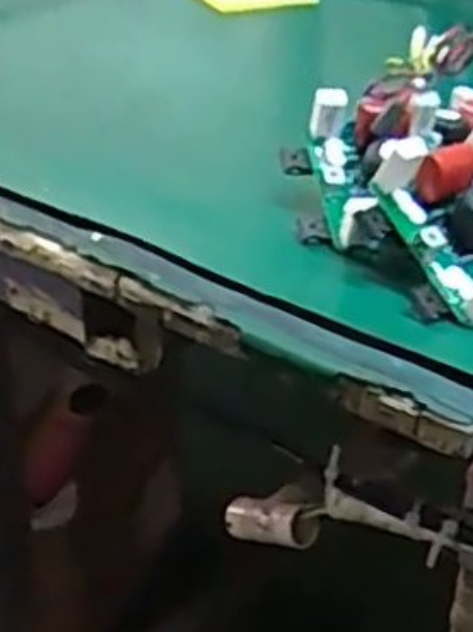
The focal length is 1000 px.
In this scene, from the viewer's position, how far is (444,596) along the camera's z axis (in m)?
1.011

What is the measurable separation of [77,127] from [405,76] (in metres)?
1.195

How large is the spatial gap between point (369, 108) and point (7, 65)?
1301mm

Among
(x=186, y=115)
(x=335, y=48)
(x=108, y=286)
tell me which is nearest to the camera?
(x=108, y=286)

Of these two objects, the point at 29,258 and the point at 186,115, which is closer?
the point at 29,258

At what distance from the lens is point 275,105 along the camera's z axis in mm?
1305

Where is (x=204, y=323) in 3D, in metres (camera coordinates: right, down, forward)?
(-0.014, 0.004, 0.456)

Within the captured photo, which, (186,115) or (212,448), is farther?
(186,115)

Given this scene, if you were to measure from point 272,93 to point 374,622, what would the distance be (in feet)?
2.173

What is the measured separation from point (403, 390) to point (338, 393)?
3.0cm

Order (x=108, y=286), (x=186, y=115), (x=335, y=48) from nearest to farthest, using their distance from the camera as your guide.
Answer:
(x=108, y=286)
(x=335, y=48)
(x=186, y=115)

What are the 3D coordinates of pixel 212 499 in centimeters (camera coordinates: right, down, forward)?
(-2.7, 21.1, 114.4)

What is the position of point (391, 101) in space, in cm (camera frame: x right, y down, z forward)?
(8.1, -11.0, 53.1)

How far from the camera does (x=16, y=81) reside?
1.732 metres

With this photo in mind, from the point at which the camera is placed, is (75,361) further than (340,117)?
Yes

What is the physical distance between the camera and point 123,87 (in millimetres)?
1563

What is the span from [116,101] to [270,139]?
32.2 centimetres

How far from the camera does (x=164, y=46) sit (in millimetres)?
1453

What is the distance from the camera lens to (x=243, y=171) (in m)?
1.459

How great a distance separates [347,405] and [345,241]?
0.336 ft

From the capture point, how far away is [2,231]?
1.730ft

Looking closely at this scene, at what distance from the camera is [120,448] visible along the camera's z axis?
1167 mm

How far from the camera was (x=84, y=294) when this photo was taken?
1.675ft
